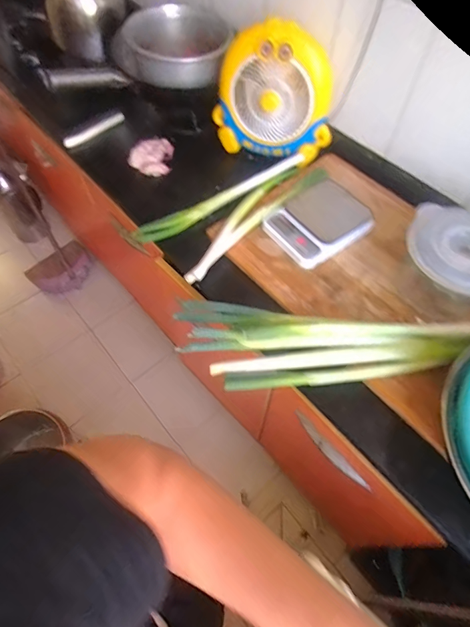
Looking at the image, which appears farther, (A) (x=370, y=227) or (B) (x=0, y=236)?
(B) (x=0, y=236)

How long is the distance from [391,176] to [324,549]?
1.079m

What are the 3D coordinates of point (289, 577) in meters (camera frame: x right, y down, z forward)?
(0.035, 0.170, 0.251)

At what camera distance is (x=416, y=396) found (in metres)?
0.626

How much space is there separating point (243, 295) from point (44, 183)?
4.247 feet

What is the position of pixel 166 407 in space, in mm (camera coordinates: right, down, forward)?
(-261, 358, 1489)

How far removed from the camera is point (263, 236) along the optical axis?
79.8 centimetres

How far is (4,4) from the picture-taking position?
4.200ft

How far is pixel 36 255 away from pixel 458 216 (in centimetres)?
180.6

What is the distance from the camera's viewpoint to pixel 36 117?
1351 mm

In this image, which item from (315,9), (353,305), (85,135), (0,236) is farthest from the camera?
(0,236)

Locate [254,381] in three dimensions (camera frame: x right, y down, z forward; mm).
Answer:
(32, 114, 655)

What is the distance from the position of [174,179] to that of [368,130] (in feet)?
1.747

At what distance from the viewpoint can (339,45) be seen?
0.787m

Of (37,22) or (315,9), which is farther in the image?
(37,22)

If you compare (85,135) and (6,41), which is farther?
(6,41)

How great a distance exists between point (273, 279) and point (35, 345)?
4.014 feet

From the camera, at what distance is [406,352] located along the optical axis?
0.639 m

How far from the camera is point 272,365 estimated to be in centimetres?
66.1

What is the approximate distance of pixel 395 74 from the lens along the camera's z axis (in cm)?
74.4

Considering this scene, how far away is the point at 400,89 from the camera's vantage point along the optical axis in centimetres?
75.6

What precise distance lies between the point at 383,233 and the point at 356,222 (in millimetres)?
64

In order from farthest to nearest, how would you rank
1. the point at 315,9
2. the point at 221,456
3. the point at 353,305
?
the point at 221,456 > the point at 315,9 > the point at 353,305
